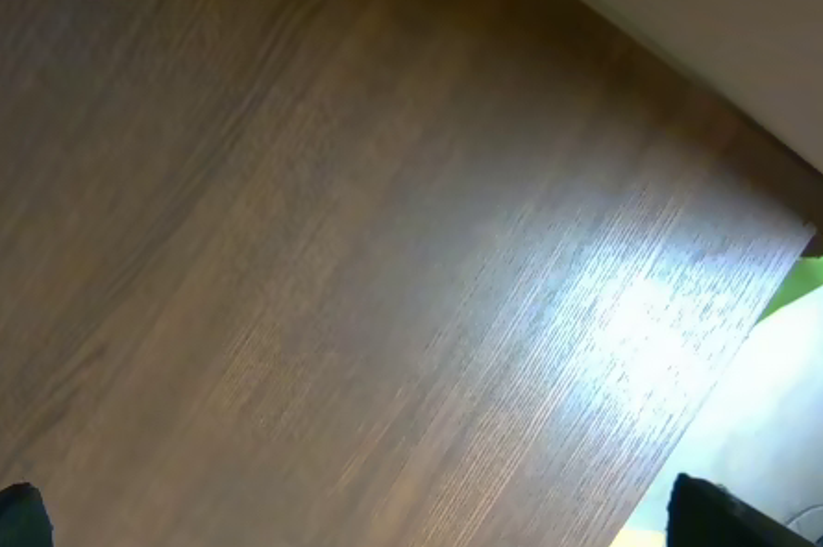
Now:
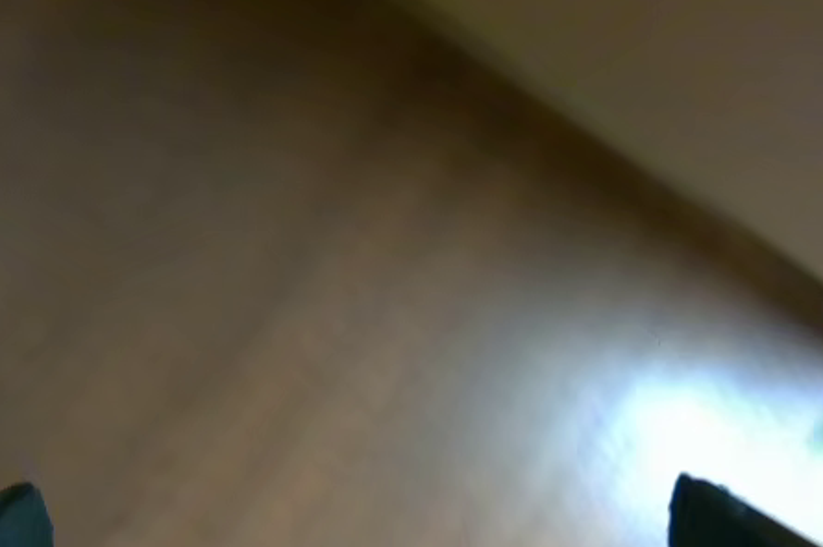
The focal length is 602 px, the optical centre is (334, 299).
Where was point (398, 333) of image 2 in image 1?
[340, 208]
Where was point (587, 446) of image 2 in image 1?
[538, 320]
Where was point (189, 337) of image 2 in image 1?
[109, 220]
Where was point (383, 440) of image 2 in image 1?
[327, 323]
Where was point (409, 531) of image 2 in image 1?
[357, 413]
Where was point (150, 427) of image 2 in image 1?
[74, 320]
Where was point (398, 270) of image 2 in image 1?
[338, 138]
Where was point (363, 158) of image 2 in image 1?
[295, 8]
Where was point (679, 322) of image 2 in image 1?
[637, 188]
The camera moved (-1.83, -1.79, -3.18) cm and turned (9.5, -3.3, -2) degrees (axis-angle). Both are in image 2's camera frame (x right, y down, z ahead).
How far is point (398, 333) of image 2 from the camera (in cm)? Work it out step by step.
Match in image 1: (340, 208)
Lens distortion: small
With the camera's turn undone = (340, 208) rotated by (-9.5, 3.3, 2) degrees = (376, 309)
Shift in y = 309 − 333 = -24 px
Pixels from centre = 309 − 299 = 10 px
Depth = (focal length × move down − pixels from centre × move ahead) / shift = (602 × (-1.79) − 10 × (-3.18)) / (-24) = (-1077.58 − (-31.8)) / (-24) = -1045.78 / (-24) = 43.6 cm
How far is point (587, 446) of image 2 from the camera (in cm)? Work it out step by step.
Match in image 1: (538, 320)
Lens distortion: small
With the camera's turn undone = (538, 320) rotated by (-9.5, 3.3, 2) degrees = (580, 431)
Shift in y = 431 − 446 = -15 px
Pixels from centre = 431 − 299 = 132 px
Depth = (focal length × move down − pixels from centre × move ahead) / shift = (602 × (-1.79) − 132 × (-3.18)) / (-15) = (-1077.58 − (-419.76)) / (-15) = -657.82 / (-15) = 43.9 cm
